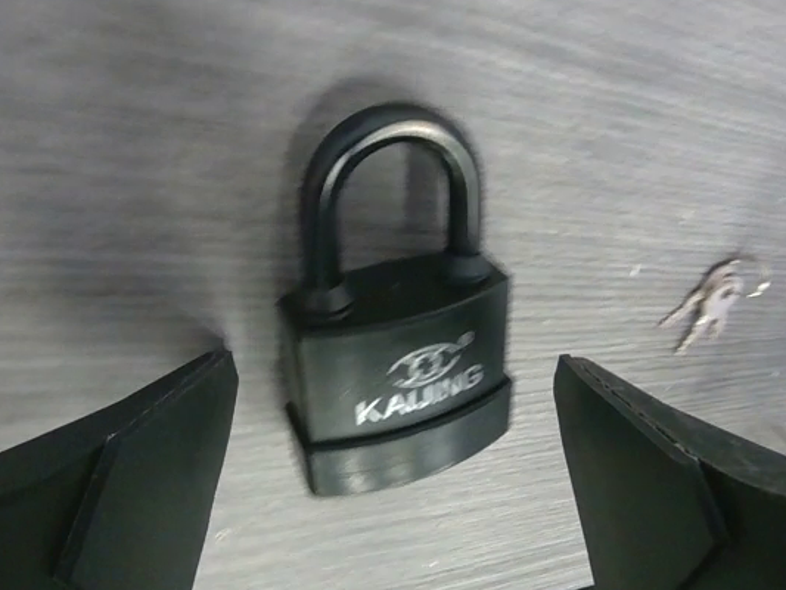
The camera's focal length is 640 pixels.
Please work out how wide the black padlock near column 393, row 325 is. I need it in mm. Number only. 53
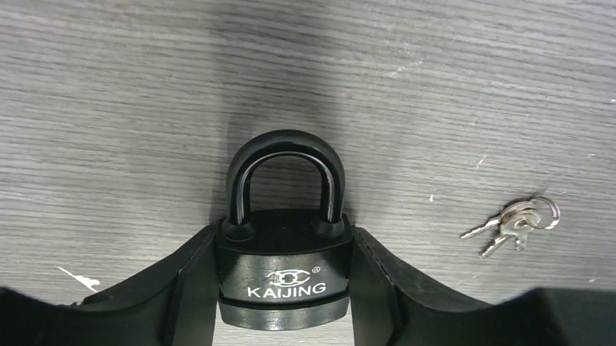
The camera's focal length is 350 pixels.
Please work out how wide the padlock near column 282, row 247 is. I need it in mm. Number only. 51
